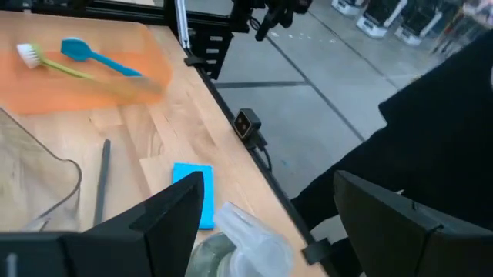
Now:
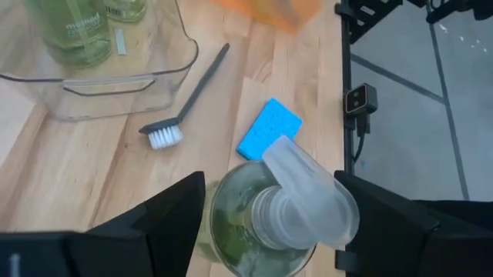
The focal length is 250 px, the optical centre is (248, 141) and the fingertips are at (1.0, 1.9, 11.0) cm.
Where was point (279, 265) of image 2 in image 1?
out of view
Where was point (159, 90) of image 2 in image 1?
[59, 221]
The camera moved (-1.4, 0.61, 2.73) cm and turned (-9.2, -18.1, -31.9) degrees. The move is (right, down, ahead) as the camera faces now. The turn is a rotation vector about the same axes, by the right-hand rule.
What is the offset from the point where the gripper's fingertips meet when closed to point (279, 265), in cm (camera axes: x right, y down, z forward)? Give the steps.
Match in image 1: out of view, so can't triangulate
Depth ≈ 9.9 cm
Right of the camera = (x - centre x) * depth / focal length = (279 - 248) * 9.9 / 250 = 1.2 cm
Down from the camera = (y - centre y) * depth / focal length = (265 - 141) * 9.9 / 250 = 4.9 cm
From the fingertips = (right, down, depth) - fingertips = (1.2, 4.9, 9.9) - (1.0, 1.9, 11.0) = (0.2, 3.0, -1.1) cm
If I closed now, would that point be between the fingertips? no
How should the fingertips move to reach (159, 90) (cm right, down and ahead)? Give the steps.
Match in image 1: (59, 221)
Lens distortion: small
Without the rotation = (59, 221) rotated by (9.2, 18.1, 31.9) degrees = (159, 98)
Parallax in y = 98 - 90 = 8 px, too small to triangulate
Depth ≈ 27.4 cm
Right of the camera = (x - centre x) * depth / focal length = (159 - 248) * 27.4 / 250 = -9.8 cm
Down from the camera = (y - centre y) * depth / focal length = (90 - 141) * 27.4 / 250 = -5.6 cm
From the fingertips = (right, down, depth) - fingertips = (-9.8, -5.6, 27.4) - (1.0, 1.9, 11.0) = (-10.8, -7.5, 16.4) cm
If I closed now, would that point be between the fingertips? no
